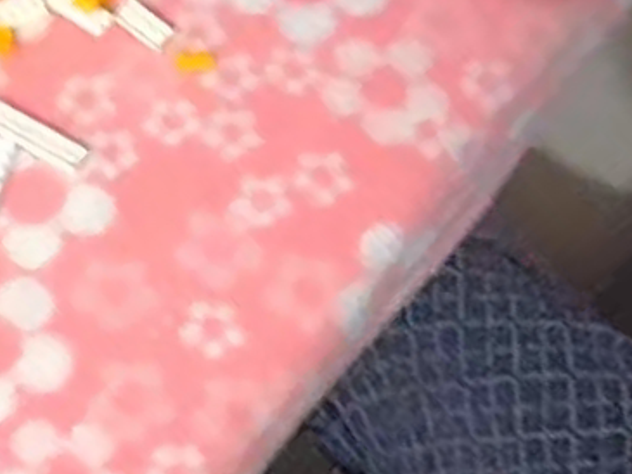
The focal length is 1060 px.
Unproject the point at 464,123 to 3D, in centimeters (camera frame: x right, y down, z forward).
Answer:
(4.3, -3.3, 32.3)

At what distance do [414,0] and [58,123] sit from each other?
11.3 centimetres

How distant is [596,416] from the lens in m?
0.53

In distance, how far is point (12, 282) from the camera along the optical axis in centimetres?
28.6

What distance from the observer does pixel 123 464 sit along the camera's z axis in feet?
0.91

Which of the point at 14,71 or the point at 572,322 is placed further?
the point at 572,322

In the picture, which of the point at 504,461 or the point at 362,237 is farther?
the point at 504,461

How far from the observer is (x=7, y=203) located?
0.29 m

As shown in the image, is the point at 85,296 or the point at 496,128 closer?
the point at 85,296

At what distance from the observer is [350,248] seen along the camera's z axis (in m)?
0.30

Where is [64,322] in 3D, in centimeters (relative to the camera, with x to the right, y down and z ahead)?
(-6.9, 2.4, 28.6)

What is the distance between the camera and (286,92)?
0.32m

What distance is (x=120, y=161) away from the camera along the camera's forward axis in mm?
302

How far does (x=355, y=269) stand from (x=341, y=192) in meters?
0.02

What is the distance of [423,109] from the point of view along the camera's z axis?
0.32 m

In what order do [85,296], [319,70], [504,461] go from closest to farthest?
[85,296], [319,70], [504,461]

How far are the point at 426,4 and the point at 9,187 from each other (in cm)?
13.7

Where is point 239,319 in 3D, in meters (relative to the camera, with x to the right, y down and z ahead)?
(-0.021, 0.023, 0.294)

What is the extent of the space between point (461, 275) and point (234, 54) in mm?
261

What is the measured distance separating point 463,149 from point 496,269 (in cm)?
24.0

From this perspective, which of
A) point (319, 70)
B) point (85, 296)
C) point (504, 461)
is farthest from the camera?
point (504, 461)

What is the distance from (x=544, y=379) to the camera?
0.54 m

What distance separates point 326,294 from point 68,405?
78 mm
